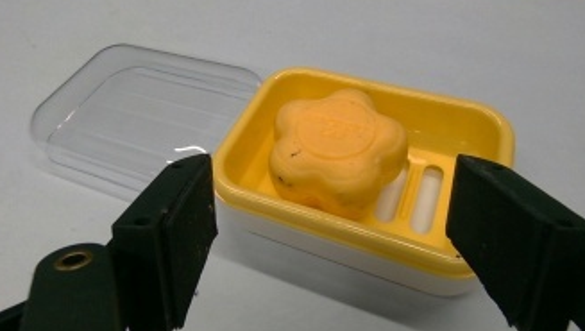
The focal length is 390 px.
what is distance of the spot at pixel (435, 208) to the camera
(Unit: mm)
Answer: 189 mm
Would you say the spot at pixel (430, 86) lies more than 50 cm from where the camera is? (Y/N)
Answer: N
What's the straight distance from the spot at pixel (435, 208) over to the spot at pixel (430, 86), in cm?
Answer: 10 cm
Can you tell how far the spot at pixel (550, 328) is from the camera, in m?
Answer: 0.07 m
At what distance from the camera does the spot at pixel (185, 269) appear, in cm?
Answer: 8 cm
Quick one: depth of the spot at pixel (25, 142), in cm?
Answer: 25 cm
